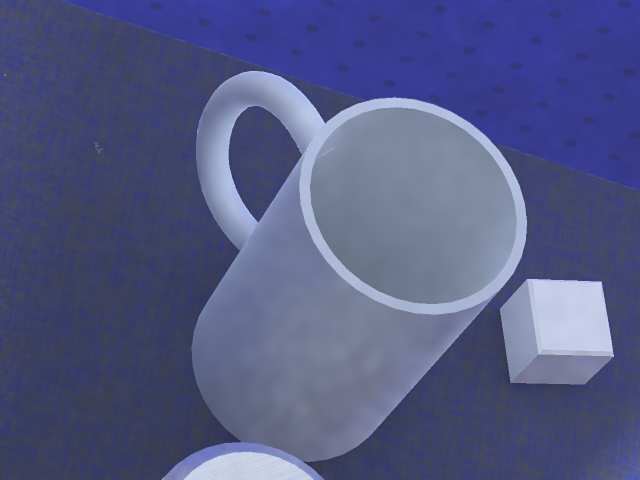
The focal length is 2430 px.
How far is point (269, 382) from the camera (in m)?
0.70
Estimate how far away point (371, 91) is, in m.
1.42
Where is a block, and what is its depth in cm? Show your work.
Location: (556, 332)
Endpoints: (503, 332), (609, 332)
Size in the image = 609 - 503 = 106 px
Actual size ~ 3.5 cm
Depth = focal length * actual size / size in the image = 2430 * 3.5 / 106 = 80.2 cm
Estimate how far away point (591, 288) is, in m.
0.77
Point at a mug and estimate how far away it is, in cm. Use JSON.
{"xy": [389, 225], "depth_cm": 72.5}
